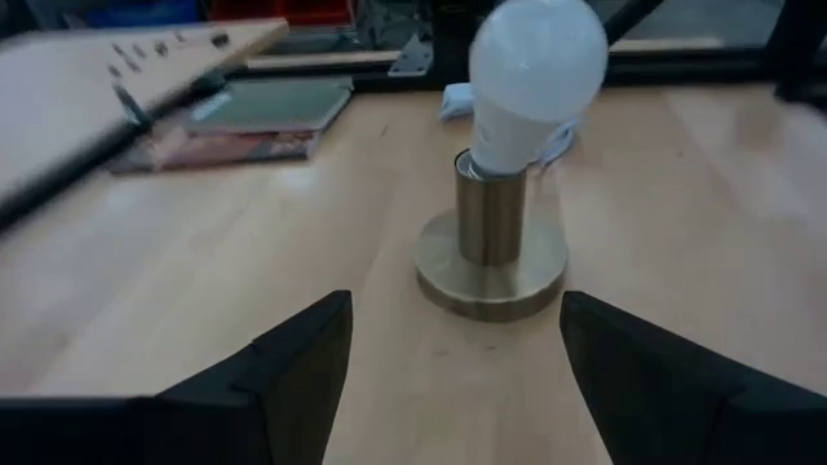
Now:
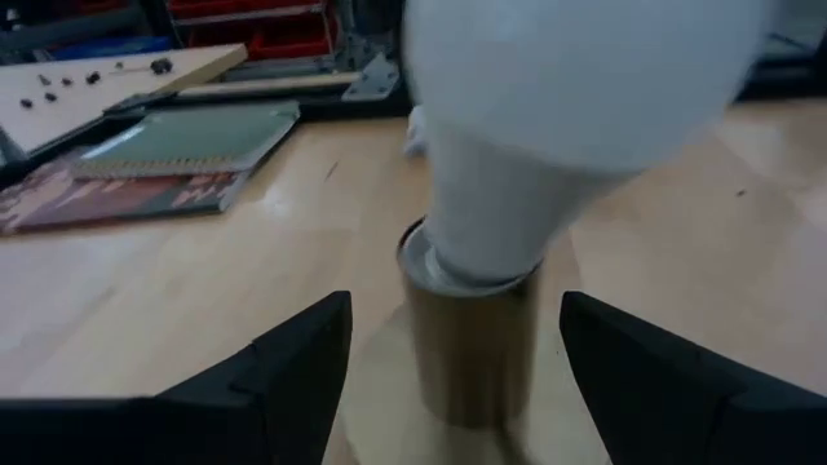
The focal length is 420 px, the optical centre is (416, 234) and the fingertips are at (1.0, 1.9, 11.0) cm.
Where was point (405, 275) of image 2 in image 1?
[458, 174]
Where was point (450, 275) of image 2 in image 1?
[480, 174]
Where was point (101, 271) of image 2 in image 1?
[233, 196]
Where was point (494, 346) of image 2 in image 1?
[500, 216]
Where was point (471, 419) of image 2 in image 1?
[487, 261]
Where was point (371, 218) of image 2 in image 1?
[417, 165]
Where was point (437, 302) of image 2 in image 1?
[474, 185]
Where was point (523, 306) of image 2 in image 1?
[515, 197]
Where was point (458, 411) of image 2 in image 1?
[480, 256]
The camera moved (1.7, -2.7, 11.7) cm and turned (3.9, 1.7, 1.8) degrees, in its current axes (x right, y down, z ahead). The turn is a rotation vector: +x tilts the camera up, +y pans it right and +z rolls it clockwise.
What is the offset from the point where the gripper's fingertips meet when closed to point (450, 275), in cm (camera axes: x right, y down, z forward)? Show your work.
In image 1: (480, 174)
Lens distortion: small
With the camera's turn undone = (480, 174) rotated by (-3.9, -1.7, -1.8) degrees = (465, 201)
Shift in y = 201 - 275 = -74 px
Pixels from centre = 201 - 234 = -33 px
Depth = (focal length × move down - pixels from centre × move ahead) / shift = (420 × (-2.7) - (-33) × 11.7) / (-74) = (-1134 - (-386.1)) / (-74) = -747.9 / (-74) = 10.1 cm
Right of the camera = (x - centre x) × depth / focal length = (450 - 416) × 10.1 / 420 = 0.8 cm
Down from the camera = (y - centre y) × depth / focal length = (275 - 234) × 10.1 / 420 = 1.0 cm
From the fingertips = (right, down, depth) - fingertips = (0.8, 1.0, 10.1) - (1.0, 1.9, 11.0) = (-0.2, -0.9, -0.9) cm
Would closing now pinch that exact spot? maybe
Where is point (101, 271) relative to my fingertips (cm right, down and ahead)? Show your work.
In image 1: (233, 196)
Lens distortion: small
With the camera's turn undone = (233, 196) rotated by (-3.9, -1.7, -1.8) degrees = (218, 230)
Shift in x = 218 - 101 = 117 px
Pixels from centre = 218 - 416 = -198 px
Depth = (focal length × move right - pixels from centre × move ahead) / shift = (420 × 1.7 - (-198) × 11.7) / 117 = (714 - (-2316.6)) / 117 = 3030.6 / 117 = 25.9 cm
Right of the camera ≈ -19.7 cm
Down from the camera ≈ 2.3 cm
From the fingertips = (right, down, depth) - fingertips = (-19.7, 2.3, 25.9) - (1.0, 1.9, 11.0) = (-20.7, 0.4, 14.9) cm
Would closing now pinch that exact spot? no
